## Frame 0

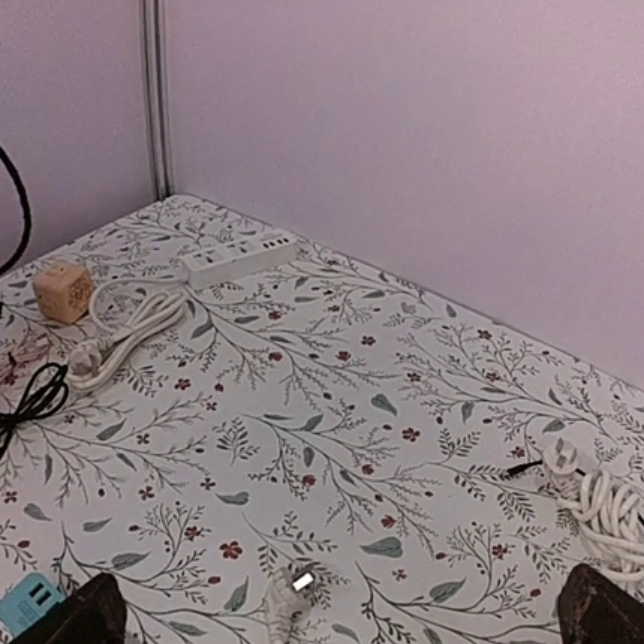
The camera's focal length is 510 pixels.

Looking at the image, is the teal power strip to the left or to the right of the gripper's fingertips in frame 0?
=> left
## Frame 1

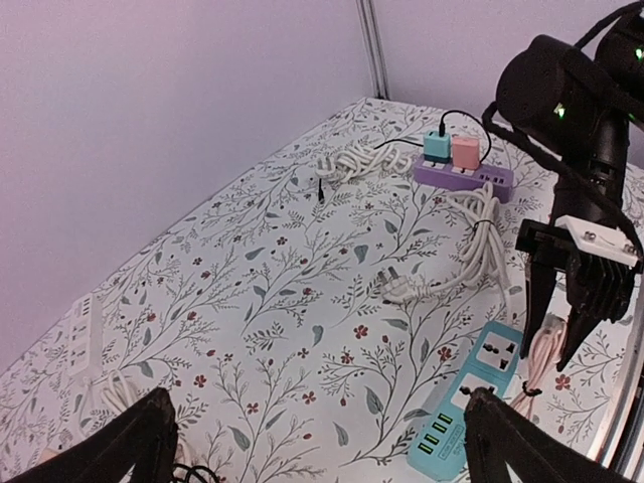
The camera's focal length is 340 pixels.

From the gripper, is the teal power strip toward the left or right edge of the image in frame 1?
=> right
